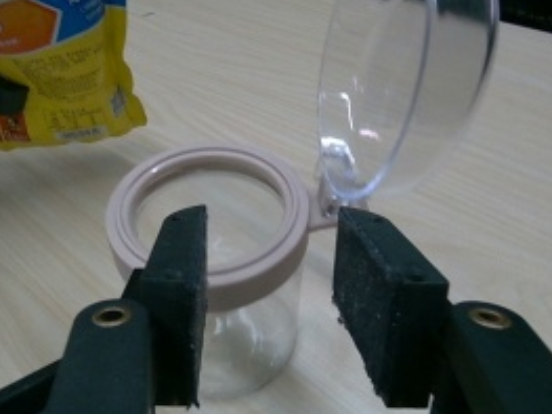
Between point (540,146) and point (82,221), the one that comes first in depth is point (82,221).
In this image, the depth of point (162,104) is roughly 40 cm.
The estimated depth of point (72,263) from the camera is 27 cm.
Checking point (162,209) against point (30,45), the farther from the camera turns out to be point (30,45).
